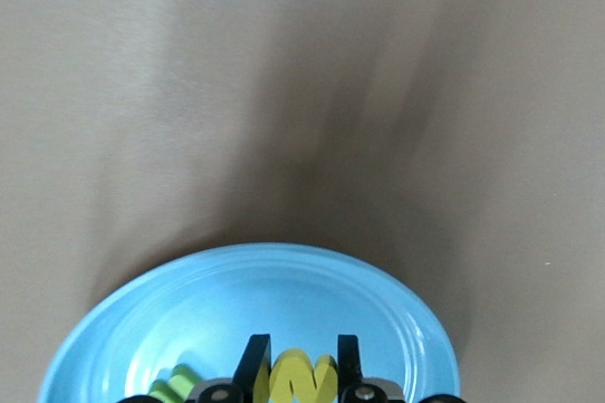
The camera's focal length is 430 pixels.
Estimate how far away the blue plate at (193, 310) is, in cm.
18.4
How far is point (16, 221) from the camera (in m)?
0.18
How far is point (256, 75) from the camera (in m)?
0.18
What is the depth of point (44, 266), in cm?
18.8
